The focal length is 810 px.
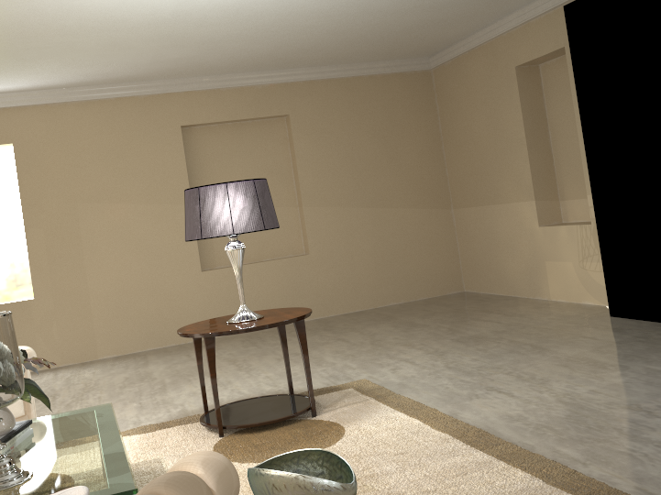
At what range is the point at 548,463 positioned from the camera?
2.85 m

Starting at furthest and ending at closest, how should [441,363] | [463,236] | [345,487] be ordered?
[463,236] > [441,363] > [345,487]

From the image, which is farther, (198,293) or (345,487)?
(198,293)

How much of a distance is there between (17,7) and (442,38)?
152 inches

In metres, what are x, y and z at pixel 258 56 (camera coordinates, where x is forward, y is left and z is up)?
(6.77, 0.61, 1.62)

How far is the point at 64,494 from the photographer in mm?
1309

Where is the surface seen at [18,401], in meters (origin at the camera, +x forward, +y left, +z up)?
(3.83, 1.46, -0.72)

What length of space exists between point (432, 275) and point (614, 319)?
274cm

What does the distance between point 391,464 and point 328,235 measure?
15.5 feet

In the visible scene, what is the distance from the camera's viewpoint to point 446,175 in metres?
8.10

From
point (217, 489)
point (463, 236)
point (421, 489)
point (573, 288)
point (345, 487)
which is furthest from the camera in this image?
point (463, 236)

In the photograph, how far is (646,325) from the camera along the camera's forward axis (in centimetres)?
509

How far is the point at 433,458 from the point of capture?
309 cm

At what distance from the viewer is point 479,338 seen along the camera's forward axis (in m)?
5.46

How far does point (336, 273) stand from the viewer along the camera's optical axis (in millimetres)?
7738

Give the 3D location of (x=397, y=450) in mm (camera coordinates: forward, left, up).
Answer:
(3249, -262, -795)

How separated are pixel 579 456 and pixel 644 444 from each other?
24 cm

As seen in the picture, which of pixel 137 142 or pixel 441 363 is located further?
pixel 137 142

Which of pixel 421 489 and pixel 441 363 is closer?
pixel 421 489

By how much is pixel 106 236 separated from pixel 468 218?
3.38 metres

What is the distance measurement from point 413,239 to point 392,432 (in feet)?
15.1

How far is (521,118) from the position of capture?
670 centimetres

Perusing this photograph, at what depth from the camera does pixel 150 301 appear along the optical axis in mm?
7198
